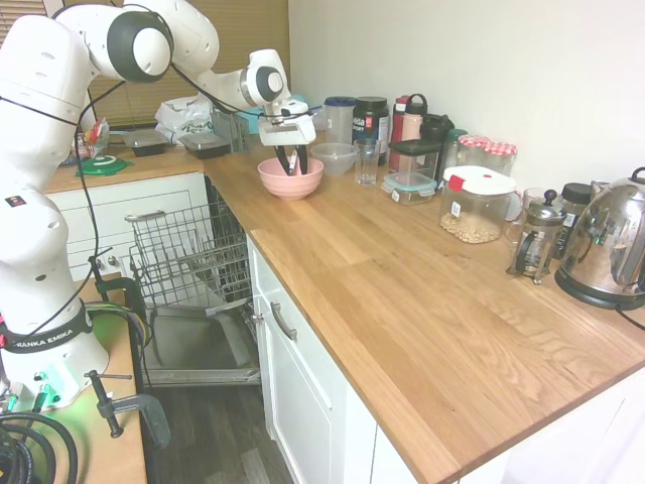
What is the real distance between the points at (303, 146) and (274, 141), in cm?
10.0
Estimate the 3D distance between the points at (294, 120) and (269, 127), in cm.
12.4
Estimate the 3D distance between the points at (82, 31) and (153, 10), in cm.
11.4
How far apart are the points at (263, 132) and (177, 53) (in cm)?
43.3
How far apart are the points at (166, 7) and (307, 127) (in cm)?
45.5
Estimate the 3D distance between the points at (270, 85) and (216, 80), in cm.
13.7
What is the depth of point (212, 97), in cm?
97.2
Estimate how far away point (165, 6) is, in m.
0.666
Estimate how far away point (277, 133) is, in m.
1.118
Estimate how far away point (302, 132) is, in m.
1.046
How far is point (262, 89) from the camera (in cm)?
94.1
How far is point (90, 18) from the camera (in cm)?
58.6
